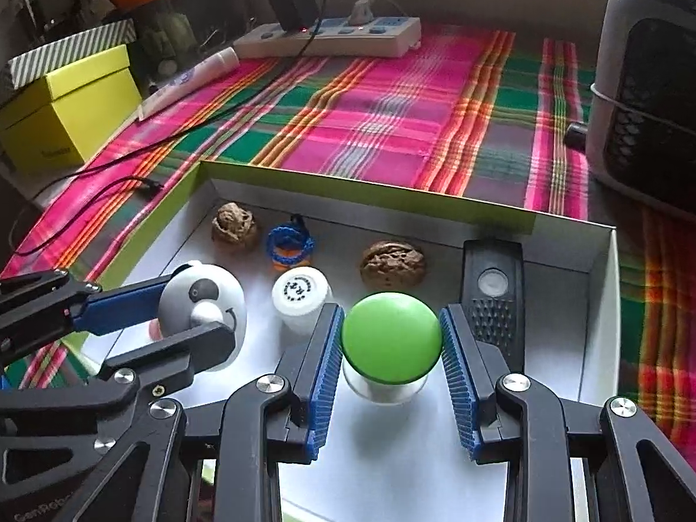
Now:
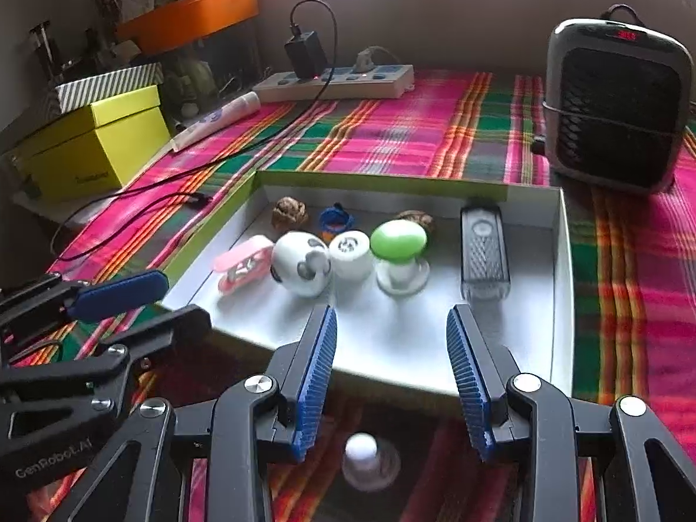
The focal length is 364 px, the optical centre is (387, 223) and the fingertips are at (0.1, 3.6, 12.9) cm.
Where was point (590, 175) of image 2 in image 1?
[643, 194]
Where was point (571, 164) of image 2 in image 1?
[622, 176]
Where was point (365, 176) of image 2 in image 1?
[339, 180]
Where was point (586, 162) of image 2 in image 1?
[641, 176]
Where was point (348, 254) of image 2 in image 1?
[294, 305]
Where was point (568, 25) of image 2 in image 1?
out of view
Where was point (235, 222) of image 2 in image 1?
[177, 225]
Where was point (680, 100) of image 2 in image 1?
out of view
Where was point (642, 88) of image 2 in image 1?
out of view
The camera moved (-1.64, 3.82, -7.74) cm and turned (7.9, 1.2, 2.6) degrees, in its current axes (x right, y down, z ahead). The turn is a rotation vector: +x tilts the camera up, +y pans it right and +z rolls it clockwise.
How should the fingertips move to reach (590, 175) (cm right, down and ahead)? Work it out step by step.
Same point in image 1: (643, 194)
Lens distortion: large, but it mostly cancels out here
Without the rotation = (643, 194) rotated by (-7.9, -1.2, -2.6) degrees = (630, 233)
Shift in y = 233 - 175 = 58 px
Pixels from centre = 233 - 223 = 10 px
Depth = (focal length · move down - pixels from centre · move ahead) / shift = (364 · 3.82 - 10 · (-7.74)) / 58 = (1390.48 - (-77.4)) / 58 = 1467.88 / 58 = 25.3 cm
Right of the camera ≈ 16.0 cm
Down from the camera ≈ -3.8 cm
Offset = (right, down, depth) - fingertips = (16.0, -3.8, 25.3) - (0.1, 3.6, 12.9) = (15.9, -7.4, 12.4) cm
Between the fingers? no
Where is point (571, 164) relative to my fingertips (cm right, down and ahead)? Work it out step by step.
Same point in image 1: (622, 176)
Lens distortion: large, but it mostly cancels out here
Without the rotation = (622, 176) rotated by (-7.9, -1.2, -2.6) degrees = (608, 217)
Shift in y = 217 - 164 = 53 px
Pixels from centre = 217 - 223 = -6 px
Depth = (focal length · move down - pixels from centre · move ahead) / shift = (364 · 3.82 - (-6) · (-7.74)) / 53 = (1390.48 - 46.44) / 53 = 1344.04 / 53 = 25.4 cm
Right of the camera ≈ 14.4 cm
Down from the camera ≈ -4.6 cm
Offset = (right, down, depth) - fingertips = (14.4, -4.6, 25.4) - (0.1, 3.6, 12.9) = (14.3, -8.2, 12.5) cm
Between the fingers? no
